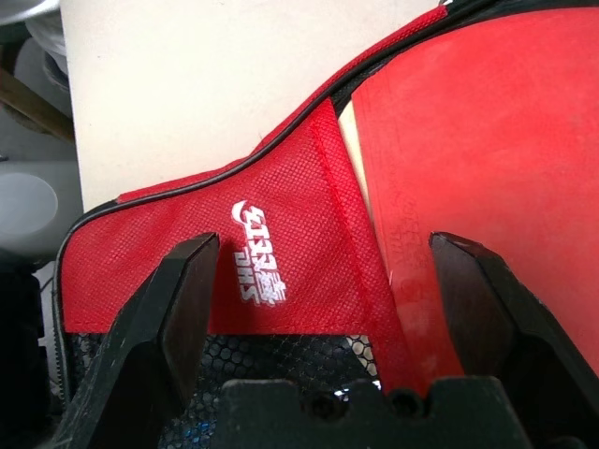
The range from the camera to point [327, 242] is 12 cm.
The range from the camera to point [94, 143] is 17 cm.
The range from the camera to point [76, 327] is 13 cm.
